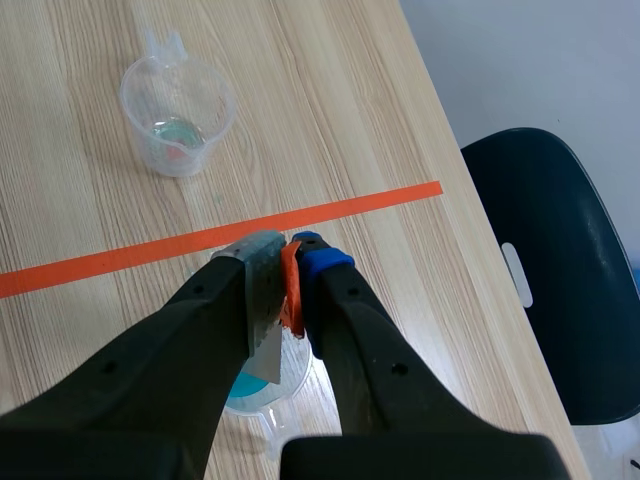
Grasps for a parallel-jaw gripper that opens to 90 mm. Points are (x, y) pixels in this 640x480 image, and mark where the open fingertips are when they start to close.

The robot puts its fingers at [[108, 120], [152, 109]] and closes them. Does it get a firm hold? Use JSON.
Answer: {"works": true}

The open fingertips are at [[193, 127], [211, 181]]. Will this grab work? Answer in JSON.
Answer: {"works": true}

